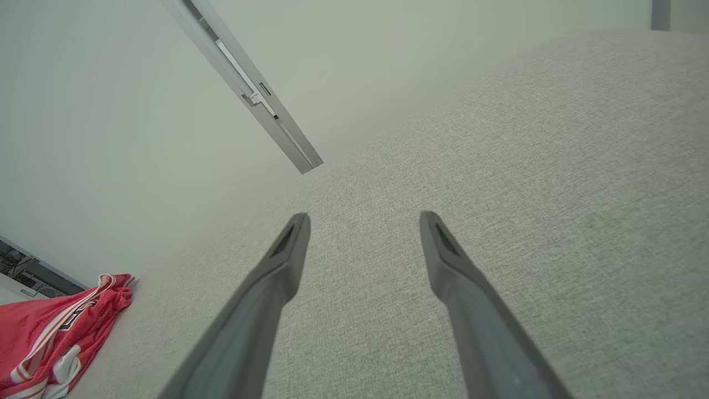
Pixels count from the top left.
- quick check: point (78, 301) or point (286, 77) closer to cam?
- point (78, 301)
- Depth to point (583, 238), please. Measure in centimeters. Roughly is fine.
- 17 cm
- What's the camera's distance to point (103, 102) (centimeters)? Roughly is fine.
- 65 cm
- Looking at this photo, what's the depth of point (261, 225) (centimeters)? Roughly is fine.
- 40 cm
